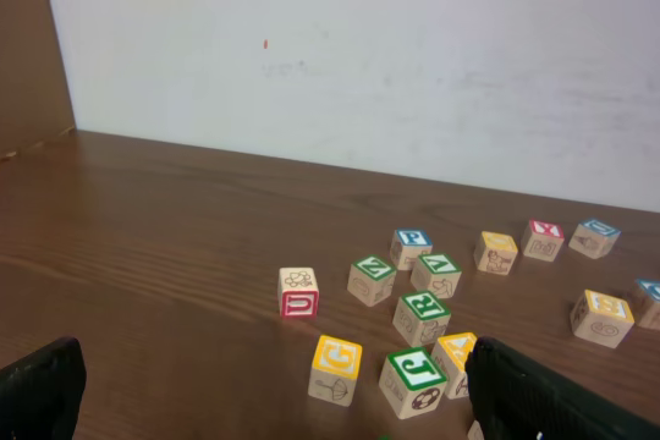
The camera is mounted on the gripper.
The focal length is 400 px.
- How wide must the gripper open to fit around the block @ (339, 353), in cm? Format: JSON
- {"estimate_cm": 3.0}
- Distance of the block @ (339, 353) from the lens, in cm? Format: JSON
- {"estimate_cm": 26.8}
